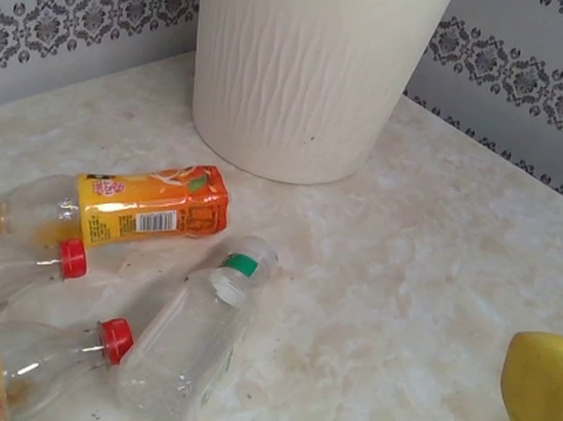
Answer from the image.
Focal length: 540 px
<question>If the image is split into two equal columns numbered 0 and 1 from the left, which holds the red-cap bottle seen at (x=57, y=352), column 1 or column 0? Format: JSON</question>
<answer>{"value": "column 0"}</answer>
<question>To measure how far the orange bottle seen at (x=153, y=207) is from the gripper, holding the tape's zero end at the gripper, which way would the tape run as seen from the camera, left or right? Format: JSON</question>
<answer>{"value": "left"}</answer>
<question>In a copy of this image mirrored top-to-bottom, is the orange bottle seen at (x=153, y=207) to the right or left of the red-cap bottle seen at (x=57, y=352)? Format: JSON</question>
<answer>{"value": "right"}</answer>
